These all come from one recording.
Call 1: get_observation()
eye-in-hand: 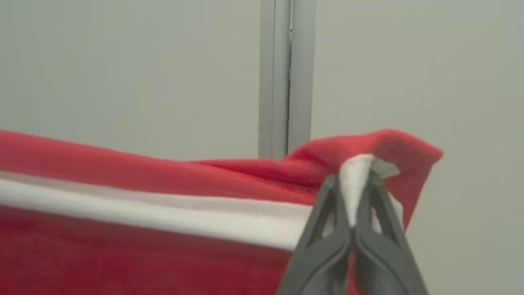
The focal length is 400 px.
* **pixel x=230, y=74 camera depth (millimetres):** 541
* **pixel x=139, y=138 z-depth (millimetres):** 603
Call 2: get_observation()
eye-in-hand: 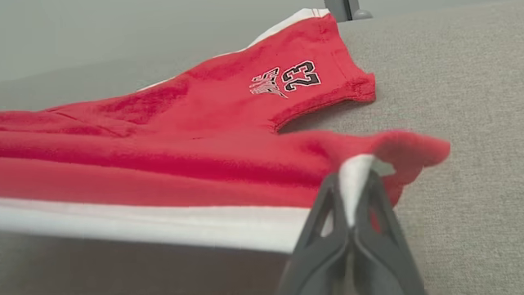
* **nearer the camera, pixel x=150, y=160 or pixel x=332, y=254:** pixel x=332, y=254
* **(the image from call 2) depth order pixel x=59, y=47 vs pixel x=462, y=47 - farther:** pixel x=59, y=47
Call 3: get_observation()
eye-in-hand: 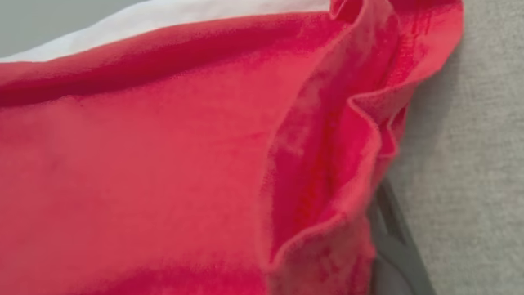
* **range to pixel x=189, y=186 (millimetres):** 127
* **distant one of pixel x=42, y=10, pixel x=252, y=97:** pixel x=42, y=10
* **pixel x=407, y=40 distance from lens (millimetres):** 128
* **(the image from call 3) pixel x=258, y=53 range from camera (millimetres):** 156
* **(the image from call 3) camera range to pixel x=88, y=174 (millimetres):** 150
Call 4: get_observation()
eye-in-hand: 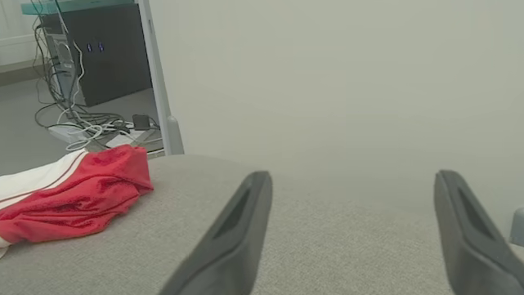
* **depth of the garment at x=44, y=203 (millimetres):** 467
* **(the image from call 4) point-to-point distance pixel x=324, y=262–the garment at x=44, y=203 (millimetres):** 297
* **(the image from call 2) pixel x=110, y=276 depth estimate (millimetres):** 278
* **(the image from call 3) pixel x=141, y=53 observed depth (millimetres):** 166
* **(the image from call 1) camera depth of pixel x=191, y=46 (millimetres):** 553
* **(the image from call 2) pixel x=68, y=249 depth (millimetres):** 307
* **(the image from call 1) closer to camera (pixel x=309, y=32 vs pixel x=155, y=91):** pixel x=309, y=32
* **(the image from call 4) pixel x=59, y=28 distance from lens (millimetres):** 2181
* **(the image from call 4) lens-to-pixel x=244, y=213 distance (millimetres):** 93
